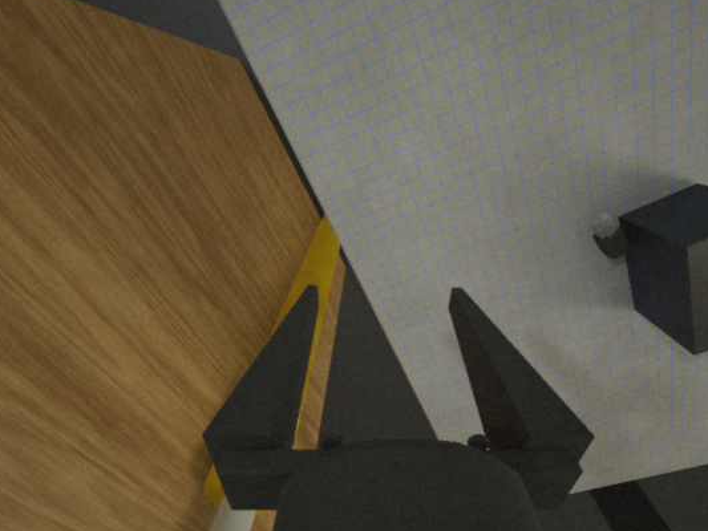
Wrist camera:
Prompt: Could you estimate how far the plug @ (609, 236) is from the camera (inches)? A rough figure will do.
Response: Roughly 9 inches from the viewpoint.

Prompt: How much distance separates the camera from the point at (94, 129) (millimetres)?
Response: Roughly 420 millimetres from the viewpoint.

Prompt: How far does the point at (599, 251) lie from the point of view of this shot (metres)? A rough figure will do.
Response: Close to 0.24 metres.

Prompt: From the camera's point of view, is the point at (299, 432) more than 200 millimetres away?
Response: yes

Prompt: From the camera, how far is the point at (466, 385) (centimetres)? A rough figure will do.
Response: The point at (466, 385) sits about 31 centimetres away.

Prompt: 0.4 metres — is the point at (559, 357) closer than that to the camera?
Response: yes

